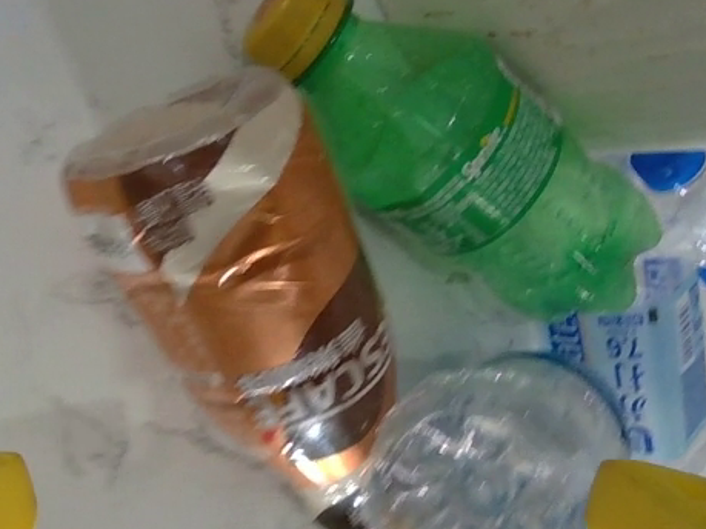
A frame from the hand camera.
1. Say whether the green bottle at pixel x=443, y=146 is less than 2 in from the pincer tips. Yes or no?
No.
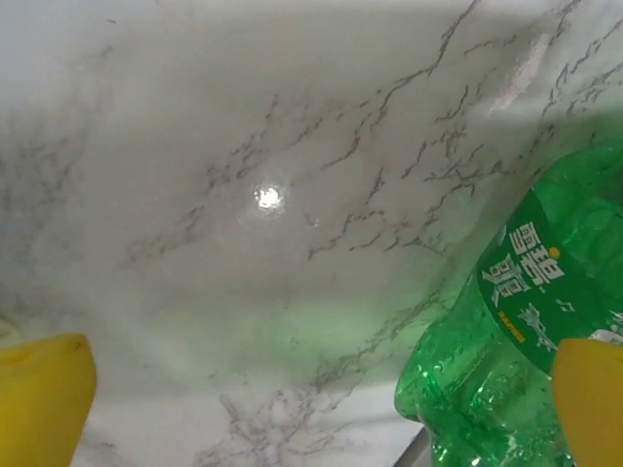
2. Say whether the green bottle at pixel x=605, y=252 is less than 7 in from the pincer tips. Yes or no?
Yes.
